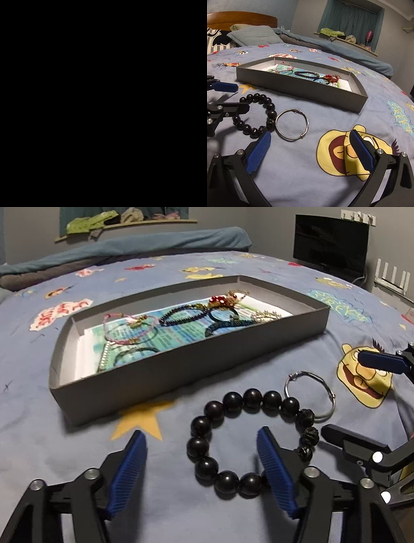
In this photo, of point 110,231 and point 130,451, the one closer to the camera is point 130,451.
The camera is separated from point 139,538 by 8 centimeters.
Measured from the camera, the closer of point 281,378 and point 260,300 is point 281,378.
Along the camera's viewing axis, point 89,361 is 19 centimeters out.
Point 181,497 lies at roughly 11 centimeters from the camera.
